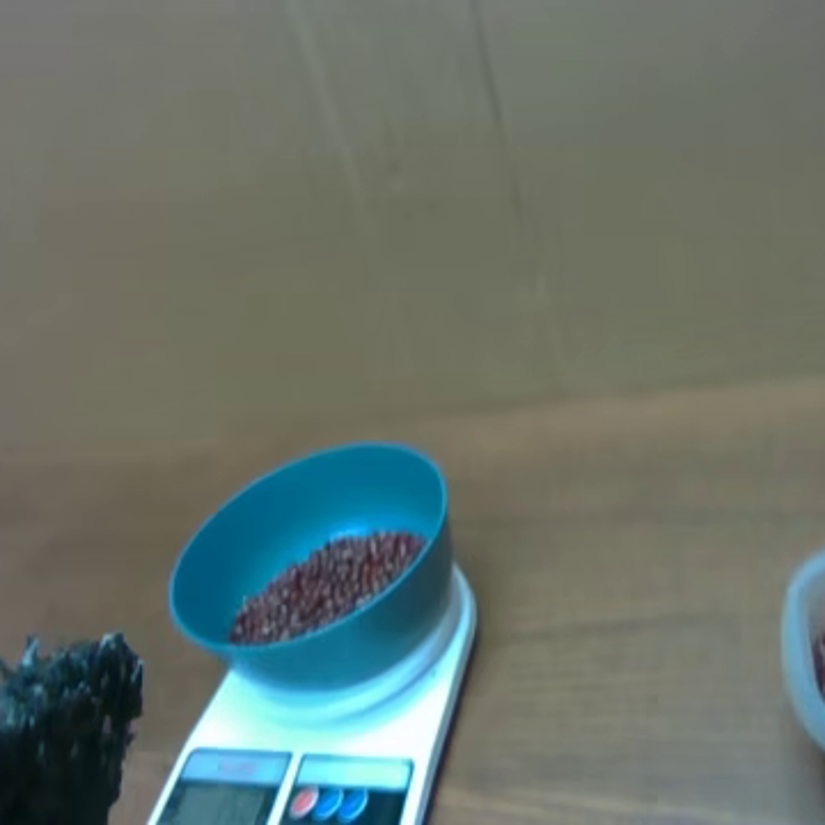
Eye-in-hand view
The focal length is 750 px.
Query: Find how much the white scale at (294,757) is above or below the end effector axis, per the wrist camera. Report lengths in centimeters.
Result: down by 26.6
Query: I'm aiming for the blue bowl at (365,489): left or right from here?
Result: left
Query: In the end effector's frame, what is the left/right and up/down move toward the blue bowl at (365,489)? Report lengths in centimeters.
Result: left by 9.6, then down by 18.5
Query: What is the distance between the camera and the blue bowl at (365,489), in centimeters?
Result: 50.0
